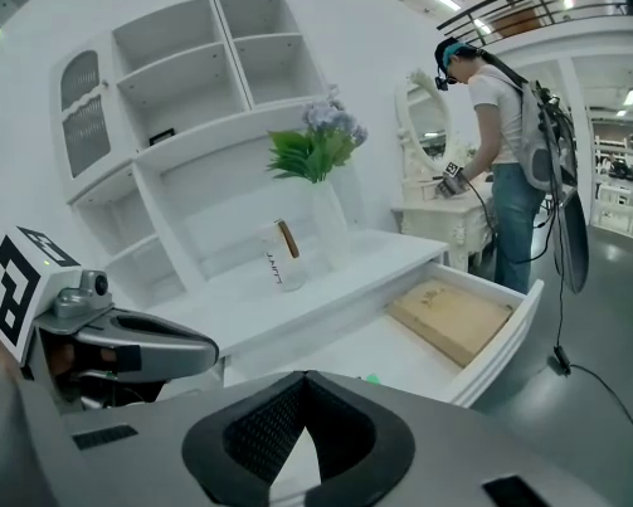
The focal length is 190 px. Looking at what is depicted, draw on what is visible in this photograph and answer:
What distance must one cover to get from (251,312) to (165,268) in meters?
0.624

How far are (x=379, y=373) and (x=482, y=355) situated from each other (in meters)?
0.182

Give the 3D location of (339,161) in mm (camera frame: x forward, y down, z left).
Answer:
(402, -201, -49)

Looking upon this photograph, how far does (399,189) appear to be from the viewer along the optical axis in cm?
106.5

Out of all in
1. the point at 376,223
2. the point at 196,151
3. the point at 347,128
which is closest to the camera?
the point at 347,128

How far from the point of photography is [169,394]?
0.264m

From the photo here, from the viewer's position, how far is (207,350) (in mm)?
120

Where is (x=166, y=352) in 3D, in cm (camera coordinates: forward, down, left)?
(10.0, 6.6, 10.4)

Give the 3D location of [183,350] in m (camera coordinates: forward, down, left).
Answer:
(0.108, 0.067, 0.096)

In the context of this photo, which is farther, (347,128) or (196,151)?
(196,151)

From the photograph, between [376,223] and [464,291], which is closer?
[464,291]

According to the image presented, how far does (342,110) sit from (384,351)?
510mm

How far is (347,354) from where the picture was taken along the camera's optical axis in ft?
1.197

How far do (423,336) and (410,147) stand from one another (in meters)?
1.103

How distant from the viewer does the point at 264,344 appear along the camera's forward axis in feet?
1.121

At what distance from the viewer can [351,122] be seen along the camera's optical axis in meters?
0.344

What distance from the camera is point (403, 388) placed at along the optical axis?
25.4cm

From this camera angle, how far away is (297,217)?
899 mm

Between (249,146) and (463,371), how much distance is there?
968 mm

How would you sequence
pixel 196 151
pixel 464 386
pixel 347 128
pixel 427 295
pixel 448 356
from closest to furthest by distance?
pixel 464 386, pixel 448 356, pixel 347 128, pixel 427 295, pixel 196 151

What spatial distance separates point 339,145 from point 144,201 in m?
0.595

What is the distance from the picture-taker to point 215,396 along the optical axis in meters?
0.061

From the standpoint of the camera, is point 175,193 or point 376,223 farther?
point 376,223
